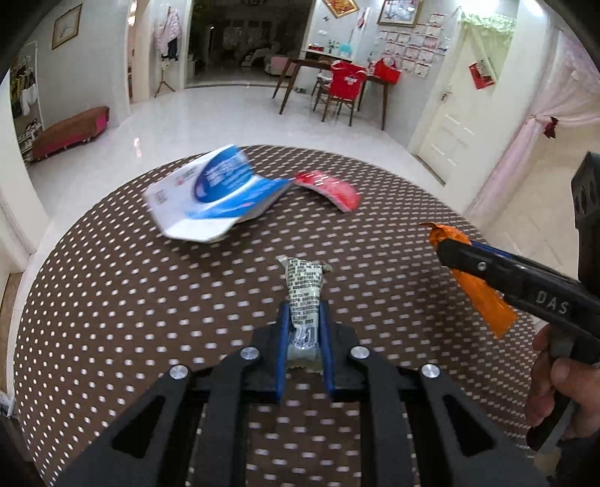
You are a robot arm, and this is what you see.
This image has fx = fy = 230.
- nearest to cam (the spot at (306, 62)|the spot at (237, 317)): spot at (237, 317)
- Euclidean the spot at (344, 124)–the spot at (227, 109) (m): 1.41
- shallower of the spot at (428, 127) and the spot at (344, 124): spot at (428, 127)
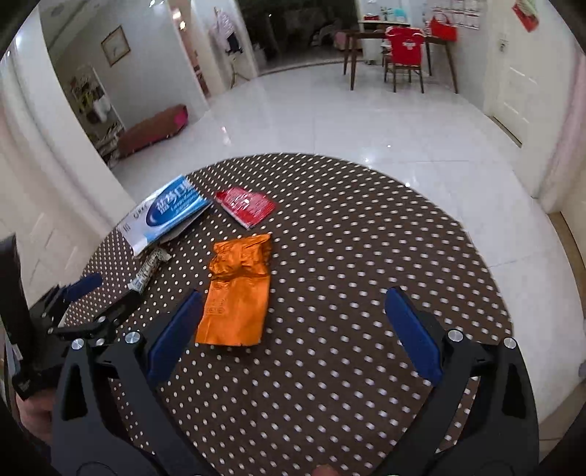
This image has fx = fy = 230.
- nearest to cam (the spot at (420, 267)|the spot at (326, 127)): spot at (420, 267)
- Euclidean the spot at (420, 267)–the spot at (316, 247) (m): 0.09
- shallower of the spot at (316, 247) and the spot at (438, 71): spot at (316, 247)
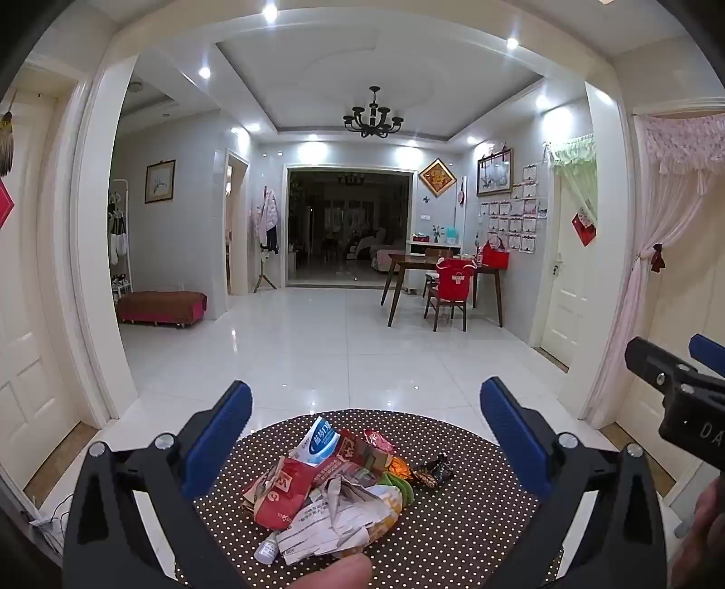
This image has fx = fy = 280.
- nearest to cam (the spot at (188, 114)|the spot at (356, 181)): spot at (188, 114)
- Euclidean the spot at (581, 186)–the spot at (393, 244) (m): 3.88
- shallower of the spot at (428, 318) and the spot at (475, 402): spot at (475, 402)
